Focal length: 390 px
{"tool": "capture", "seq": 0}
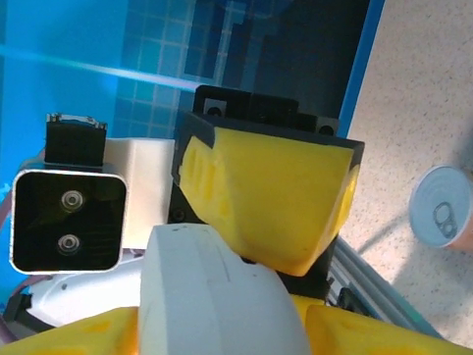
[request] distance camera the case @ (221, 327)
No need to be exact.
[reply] About 0.06 m.
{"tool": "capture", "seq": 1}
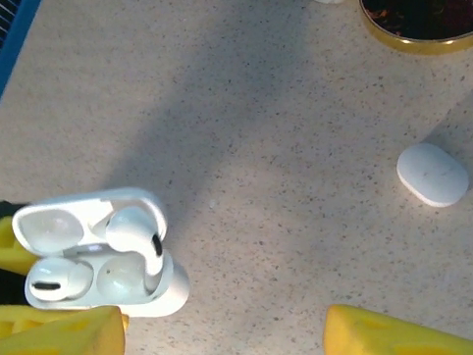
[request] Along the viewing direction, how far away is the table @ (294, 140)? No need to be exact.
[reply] About 0.41 m.
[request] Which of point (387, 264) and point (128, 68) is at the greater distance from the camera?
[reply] Point (128, 68).
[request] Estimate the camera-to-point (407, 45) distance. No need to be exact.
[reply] About 0.38 m.
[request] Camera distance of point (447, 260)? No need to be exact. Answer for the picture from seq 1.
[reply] About 0.33 m.
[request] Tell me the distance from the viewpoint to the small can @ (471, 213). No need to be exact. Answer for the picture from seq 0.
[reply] About 0.31 m.
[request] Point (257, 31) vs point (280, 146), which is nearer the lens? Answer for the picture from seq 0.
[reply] Point (280, 146).
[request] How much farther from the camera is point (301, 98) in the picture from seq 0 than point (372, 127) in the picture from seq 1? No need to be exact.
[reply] 0.34 m.
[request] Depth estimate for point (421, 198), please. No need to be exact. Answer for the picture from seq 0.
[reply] About 0.37 m.
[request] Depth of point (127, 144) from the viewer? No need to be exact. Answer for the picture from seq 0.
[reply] About 0.16 m.
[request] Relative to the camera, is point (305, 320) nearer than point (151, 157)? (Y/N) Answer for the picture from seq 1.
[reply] Y.
